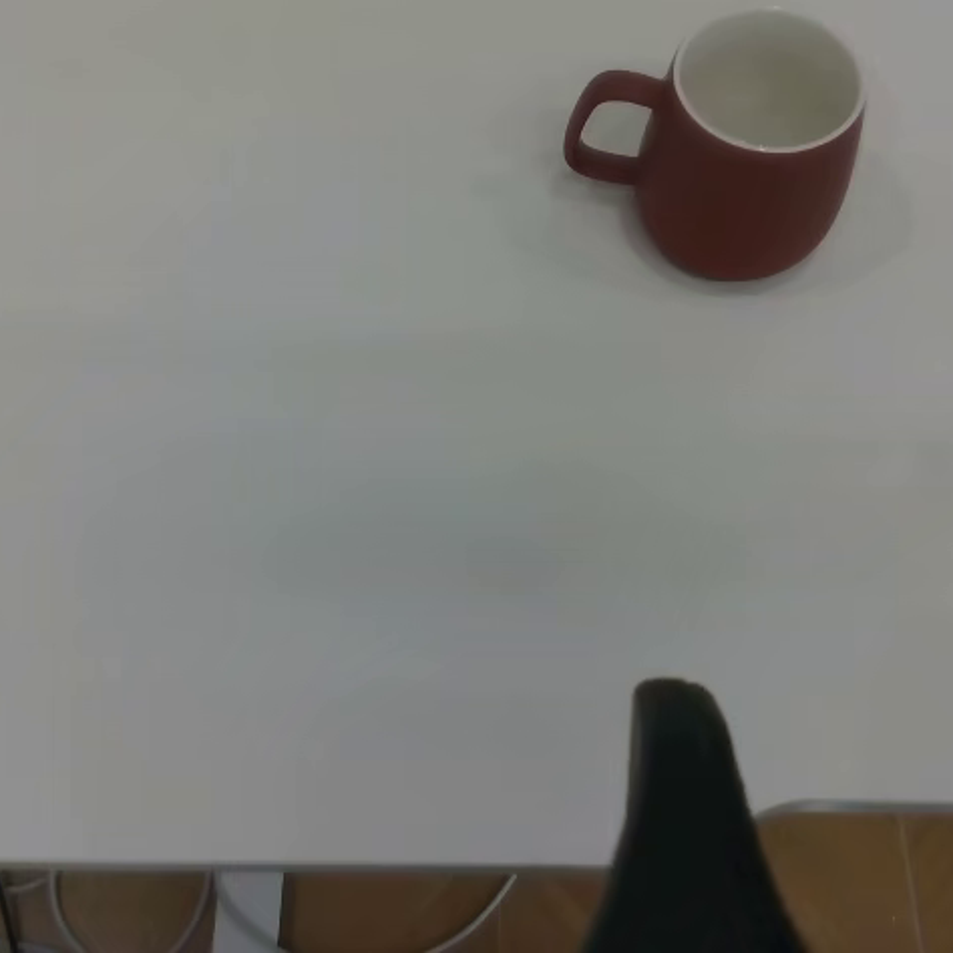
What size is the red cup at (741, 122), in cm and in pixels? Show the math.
True size ≈ 11.2 cm
Endpoints: (645, 225), (828, 30)
Apparent size = √((828 − 645)² + (225 − 30)²) = 267 px
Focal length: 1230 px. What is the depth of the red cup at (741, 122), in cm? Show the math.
Depth = focal length × true size ÷ apparent size = 1230 × 11.2 ÷ 267 = 51.6 cm
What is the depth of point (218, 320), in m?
0.564
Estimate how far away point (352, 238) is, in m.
0.585
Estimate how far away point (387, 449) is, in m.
0.535
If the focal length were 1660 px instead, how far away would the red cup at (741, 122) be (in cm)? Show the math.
Depth = focal length × true size ÷ apparent size = 1660 × 11.2 ÷ 267 = 69.6 cm
